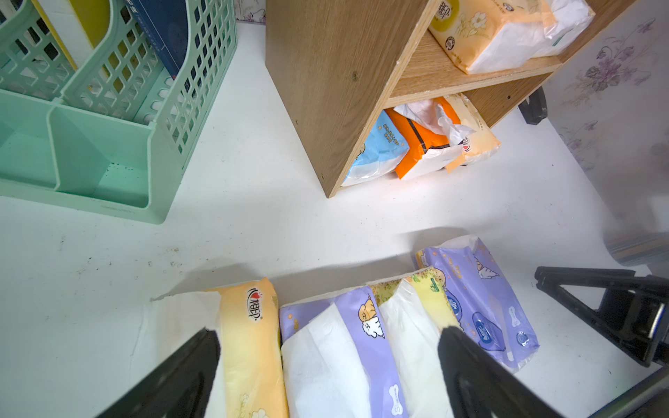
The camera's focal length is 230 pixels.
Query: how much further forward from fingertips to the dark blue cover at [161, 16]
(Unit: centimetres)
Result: 27.9 centimetres
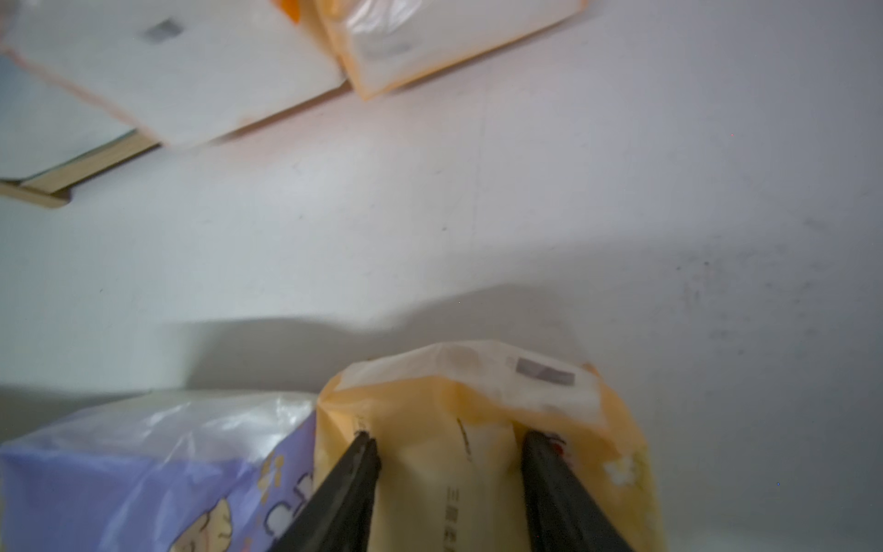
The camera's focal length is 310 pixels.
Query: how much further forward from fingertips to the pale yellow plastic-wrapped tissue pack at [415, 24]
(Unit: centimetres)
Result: 7.4 centimetres
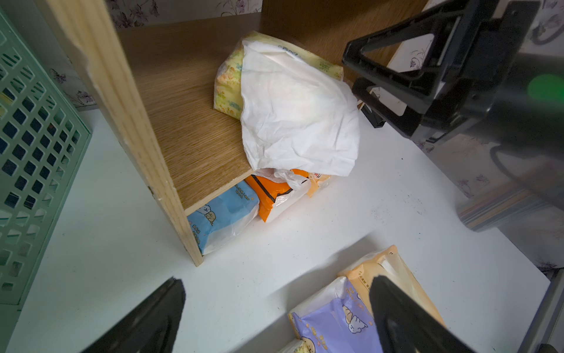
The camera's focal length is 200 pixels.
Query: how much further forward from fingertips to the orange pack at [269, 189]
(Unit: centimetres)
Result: 17.6 centimetres
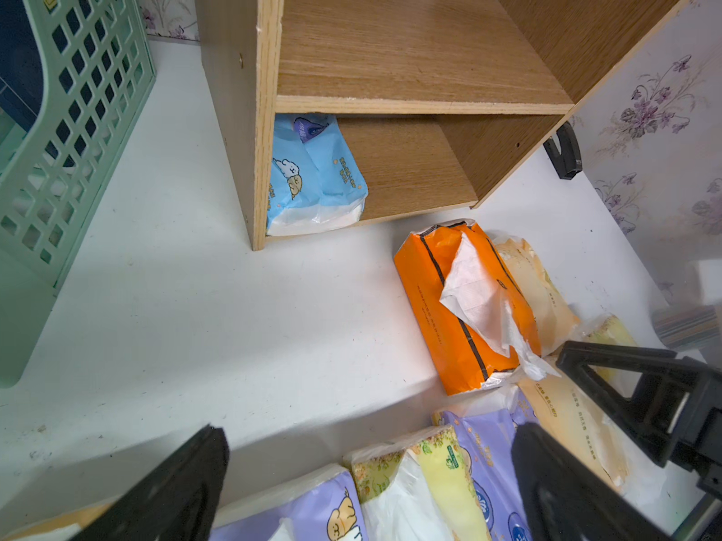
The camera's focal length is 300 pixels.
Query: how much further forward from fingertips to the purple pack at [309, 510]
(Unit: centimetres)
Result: 4.5 centimetres
